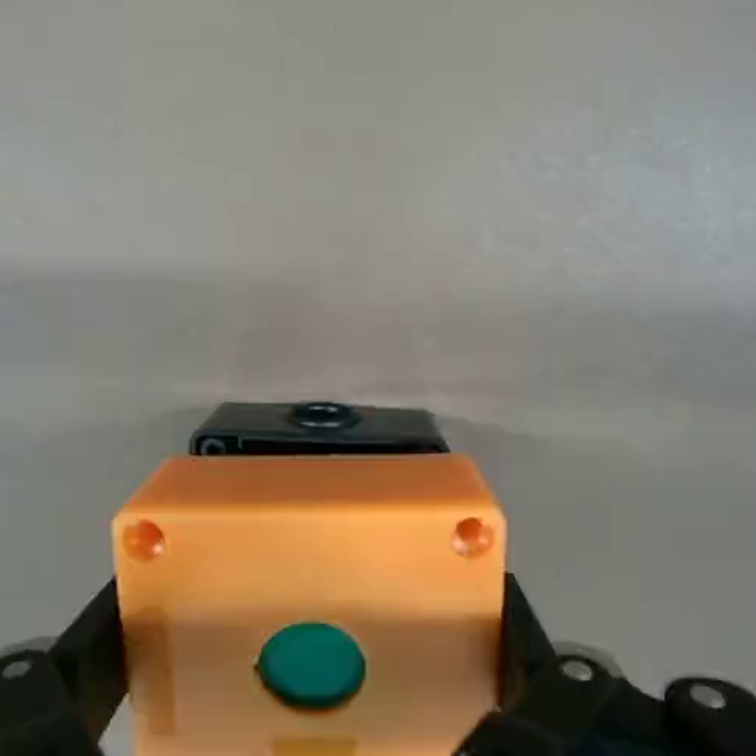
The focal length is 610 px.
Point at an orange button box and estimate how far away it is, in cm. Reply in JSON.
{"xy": [311, 552], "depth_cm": 11.6}
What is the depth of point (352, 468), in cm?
13.8
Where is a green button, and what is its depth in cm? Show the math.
Position in the image: (311, 667)
Edges: (278, 631), (347, 700)
Size in pixels = sqrt((347 - 278)**2 + (700 - 631)**2) = 98 px
Actual size ~ 2.0 cm
Distance from the camera = focal length * actual size / size in pixels = 610 * 2.0 / 98 = 12.4 cm
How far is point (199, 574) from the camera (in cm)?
11.7
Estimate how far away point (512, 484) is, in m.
0.199
